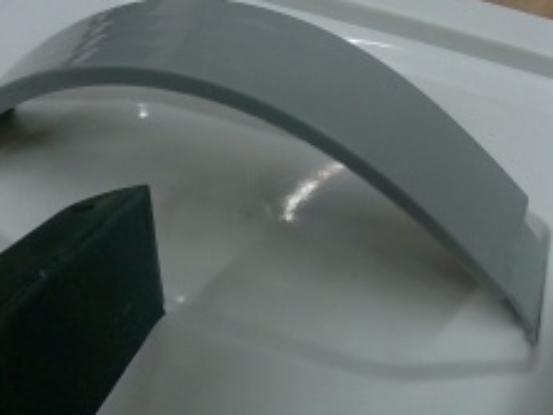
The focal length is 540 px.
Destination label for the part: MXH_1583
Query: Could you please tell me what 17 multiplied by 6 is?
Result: It is 102.
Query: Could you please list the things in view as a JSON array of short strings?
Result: ["grey arched strip", "dark angular object", "glossy white surface"]
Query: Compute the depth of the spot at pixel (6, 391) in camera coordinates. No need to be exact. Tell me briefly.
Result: It's roughly 62 millimeters from the lens.
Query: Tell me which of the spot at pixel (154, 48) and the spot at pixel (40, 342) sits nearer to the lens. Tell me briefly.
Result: The spot at pixel (40, 342).
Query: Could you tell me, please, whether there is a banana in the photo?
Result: No, there isn't.
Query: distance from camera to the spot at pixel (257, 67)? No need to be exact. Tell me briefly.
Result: It's 87 millimeters away.
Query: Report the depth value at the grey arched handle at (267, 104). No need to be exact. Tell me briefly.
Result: Approximately 82 millimeters.
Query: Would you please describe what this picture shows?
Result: A close-up shows a curved grey strip arching over a glossy, pale surface, with a dark angular object at the lower left.
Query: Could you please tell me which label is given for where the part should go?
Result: MXH_1583
